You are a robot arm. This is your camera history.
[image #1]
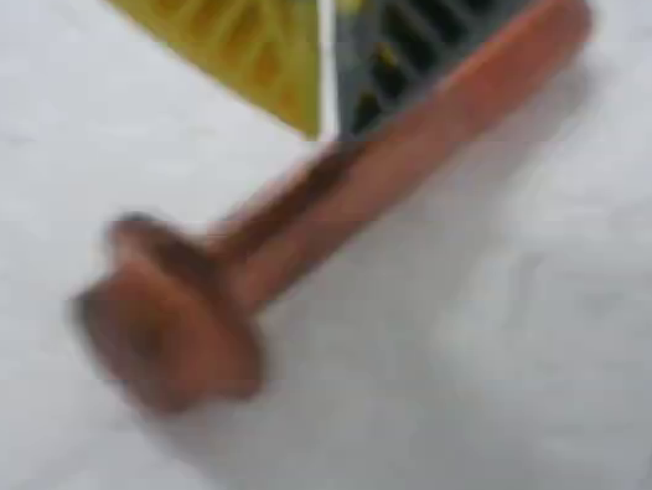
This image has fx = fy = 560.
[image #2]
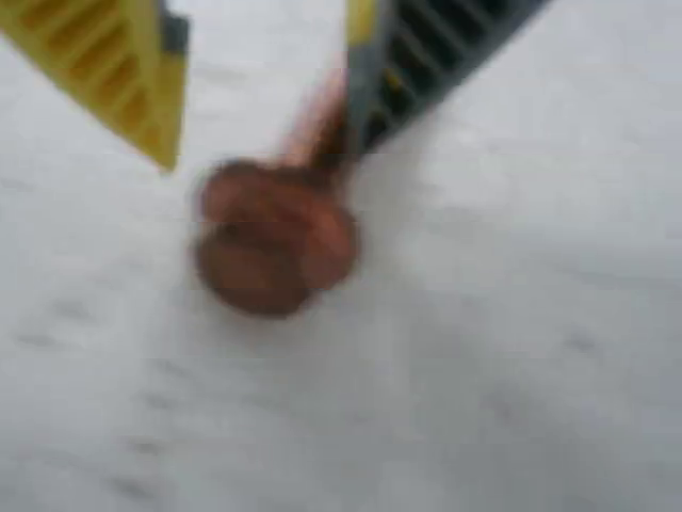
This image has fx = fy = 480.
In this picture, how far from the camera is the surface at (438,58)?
About 3.0 in.

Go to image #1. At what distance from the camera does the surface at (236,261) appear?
About 5.0 in.

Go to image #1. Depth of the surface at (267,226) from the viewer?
About 5.0 in.

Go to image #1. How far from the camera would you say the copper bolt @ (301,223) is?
About 5.1 in.

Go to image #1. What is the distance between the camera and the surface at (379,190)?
About 5.2 in.

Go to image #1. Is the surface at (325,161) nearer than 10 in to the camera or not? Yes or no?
Yes.

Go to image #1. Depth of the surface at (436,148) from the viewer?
About 5.2 in.

